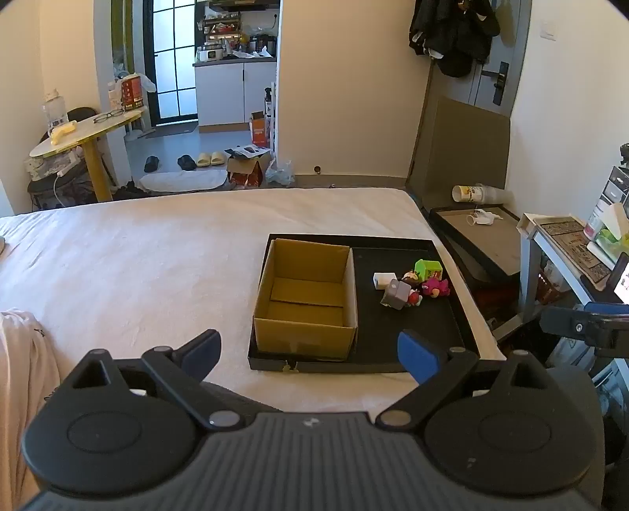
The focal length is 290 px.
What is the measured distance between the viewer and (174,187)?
1619 mm

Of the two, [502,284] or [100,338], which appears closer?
[100,338]

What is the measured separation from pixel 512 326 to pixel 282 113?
4.803ft

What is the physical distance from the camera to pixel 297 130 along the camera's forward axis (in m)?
1.536

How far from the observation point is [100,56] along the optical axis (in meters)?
1.009

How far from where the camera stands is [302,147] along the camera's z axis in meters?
1.608

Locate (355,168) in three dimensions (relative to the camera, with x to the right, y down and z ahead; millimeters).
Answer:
(284, -592, 1735)

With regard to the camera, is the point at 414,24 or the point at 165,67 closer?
the point at 414,24

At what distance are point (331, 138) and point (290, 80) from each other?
0.417 m

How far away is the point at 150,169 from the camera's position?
1.836 meters

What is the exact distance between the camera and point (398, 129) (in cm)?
157.6

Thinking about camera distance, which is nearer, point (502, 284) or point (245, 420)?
point (245, 420)

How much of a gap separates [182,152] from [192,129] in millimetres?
630

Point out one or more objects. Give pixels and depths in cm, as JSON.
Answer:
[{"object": "green cube", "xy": [428, 269], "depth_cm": 55.8}, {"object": "grey cube", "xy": [397, 294], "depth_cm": 51.2}, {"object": "dark low table", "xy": [483, 235], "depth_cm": 76.7}, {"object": "white block", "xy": [383, 281], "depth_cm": 56.4}, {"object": "bed", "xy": [137, 267], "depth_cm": 57.7}, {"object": "black tray", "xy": [383, 334], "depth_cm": 48.9}]

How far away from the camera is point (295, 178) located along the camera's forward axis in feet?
5.564

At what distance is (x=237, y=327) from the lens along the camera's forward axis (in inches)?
18.89

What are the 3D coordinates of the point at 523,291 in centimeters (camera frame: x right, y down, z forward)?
(52.8, 6.8, 58.3)

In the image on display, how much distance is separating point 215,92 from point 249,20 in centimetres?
86.5
